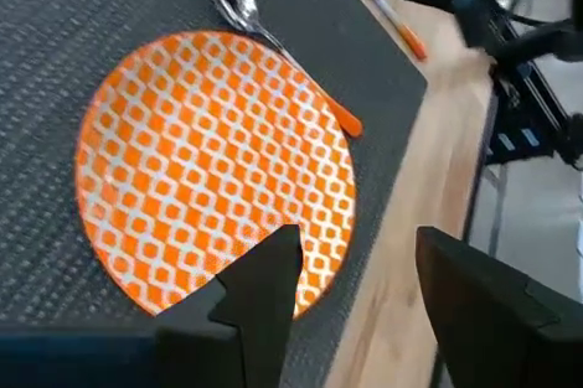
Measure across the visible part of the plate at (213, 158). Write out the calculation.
True size ≈ 20.6 cm
Opposite edges: (76, 172), (352, 174)
Size in the image = √((352 - 76)² + (174 - 172)²) = 276 px
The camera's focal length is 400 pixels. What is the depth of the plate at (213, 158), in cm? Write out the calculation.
Depth = focal length · true size / size in the image = 400 · 20.6 / 276 = 29.9 cm
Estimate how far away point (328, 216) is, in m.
0.333
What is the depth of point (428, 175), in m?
0.471
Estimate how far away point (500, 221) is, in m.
2.282
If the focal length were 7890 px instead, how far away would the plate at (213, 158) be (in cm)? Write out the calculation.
Depth = focal length · true size / size in the image = 7890 · 20.6 / 276 = 588.9 cm
